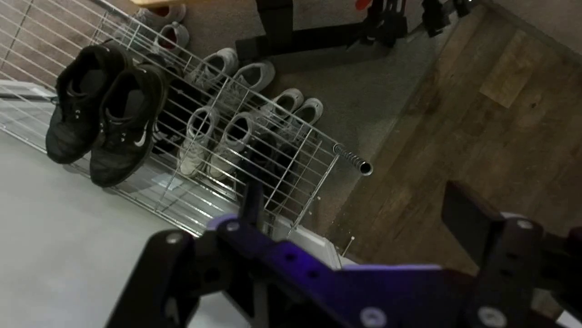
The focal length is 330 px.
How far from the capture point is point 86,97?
23.79 inches

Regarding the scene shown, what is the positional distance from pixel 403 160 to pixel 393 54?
439 millimetres

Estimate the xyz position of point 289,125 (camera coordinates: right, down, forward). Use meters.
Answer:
(-0.009, -0.129, 1.084)

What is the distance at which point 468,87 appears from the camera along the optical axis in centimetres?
137.4

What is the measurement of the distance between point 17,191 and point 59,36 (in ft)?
2.441

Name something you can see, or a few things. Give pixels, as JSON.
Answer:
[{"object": "wire rack", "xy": [313, 193]}]

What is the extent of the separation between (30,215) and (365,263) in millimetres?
1376

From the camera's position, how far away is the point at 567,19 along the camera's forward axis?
4.360ft

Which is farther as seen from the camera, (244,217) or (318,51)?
(318,51)

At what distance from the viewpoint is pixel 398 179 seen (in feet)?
4.835

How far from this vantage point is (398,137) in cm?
140.9

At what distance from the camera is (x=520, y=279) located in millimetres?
84

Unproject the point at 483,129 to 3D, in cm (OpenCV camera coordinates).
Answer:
(81.2, -15.4, 141.7)

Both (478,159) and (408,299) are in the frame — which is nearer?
(408,299)

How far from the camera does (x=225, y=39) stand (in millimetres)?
1198

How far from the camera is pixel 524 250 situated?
96 mm

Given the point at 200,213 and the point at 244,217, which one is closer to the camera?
the point at 244,217

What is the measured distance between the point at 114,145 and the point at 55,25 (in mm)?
811
